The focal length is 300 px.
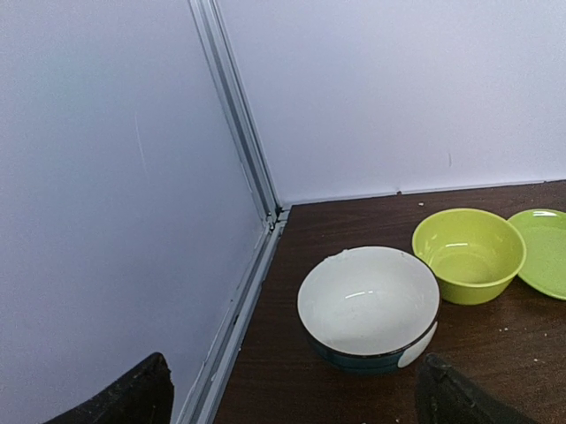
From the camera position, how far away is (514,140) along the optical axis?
37.0cm

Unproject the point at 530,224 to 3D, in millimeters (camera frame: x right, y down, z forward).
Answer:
(297, 5, 287)

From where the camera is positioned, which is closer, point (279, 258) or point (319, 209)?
point (279, 258)

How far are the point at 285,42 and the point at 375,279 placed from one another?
0.342 metres

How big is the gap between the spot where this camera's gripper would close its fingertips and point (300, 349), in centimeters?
18.0

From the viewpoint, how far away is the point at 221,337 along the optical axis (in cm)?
33.3

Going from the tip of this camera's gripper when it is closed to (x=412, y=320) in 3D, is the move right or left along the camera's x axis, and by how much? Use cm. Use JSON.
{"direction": "right", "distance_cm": 9.6}

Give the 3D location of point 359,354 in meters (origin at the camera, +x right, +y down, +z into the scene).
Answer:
(0.045, 0.087, 0.177)

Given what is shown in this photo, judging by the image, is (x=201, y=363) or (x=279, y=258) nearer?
(x=201, y=363)

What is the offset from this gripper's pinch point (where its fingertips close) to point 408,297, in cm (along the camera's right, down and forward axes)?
(9.9, 1.2, 14.1)

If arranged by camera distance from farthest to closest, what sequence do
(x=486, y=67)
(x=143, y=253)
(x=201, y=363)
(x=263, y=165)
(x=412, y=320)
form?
(x=263, y=165) > (x=486, y=67) > (x=201, y=363) > (x=143, y=253) > (x=412, y=320)

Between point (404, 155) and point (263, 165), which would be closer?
point (404, 155)

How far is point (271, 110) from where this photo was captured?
17.41 inches

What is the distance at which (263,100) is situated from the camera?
43.5 cm

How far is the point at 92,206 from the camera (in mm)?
197

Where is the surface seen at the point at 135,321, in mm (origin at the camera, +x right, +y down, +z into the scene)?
(-134, 88, 224)

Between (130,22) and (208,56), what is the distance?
0.158 m

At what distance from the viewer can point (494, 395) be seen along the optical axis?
167 mm

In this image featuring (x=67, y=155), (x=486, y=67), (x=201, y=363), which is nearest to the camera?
(x=67, y=155)

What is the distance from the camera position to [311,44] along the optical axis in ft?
1.221

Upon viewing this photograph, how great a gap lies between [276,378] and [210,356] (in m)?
0.107

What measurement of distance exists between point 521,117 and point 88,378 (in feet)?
1.980

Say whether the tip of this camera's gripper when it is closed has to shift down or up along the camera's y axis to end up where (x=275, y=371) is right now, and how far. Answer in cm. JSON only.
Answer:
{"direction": "down", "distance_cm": 8.3}

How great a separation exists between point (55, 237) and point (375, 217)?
373 millimetres

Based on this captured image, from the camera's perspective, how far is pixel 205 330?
321 millimetres

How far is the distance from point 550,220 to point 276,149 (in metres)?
0.421

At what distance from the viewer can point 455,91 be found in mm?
360
